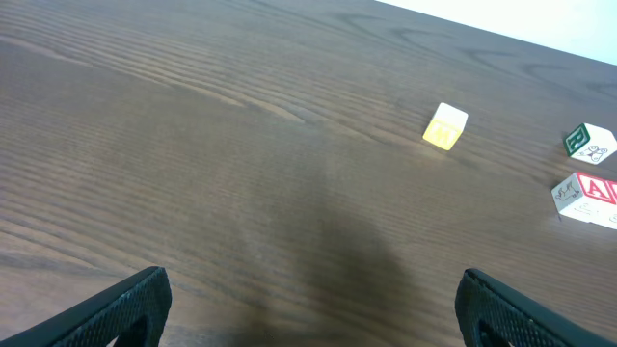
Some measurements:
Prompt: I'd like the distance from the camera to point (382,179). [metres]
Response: Around 0.282 m.

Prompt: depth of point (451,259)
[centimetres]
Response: It's about 24.3 cm away.

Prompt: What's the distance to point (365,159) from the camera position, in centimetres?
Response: 29.5 cm, roughly.

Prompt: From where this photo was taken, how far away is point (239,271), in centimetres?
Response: About 21.0 cm.

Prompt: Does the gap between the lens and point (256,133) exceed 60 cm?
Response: no

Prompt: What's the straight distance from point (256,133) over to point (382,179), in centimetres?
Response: About 12.2 cm, straight-line.

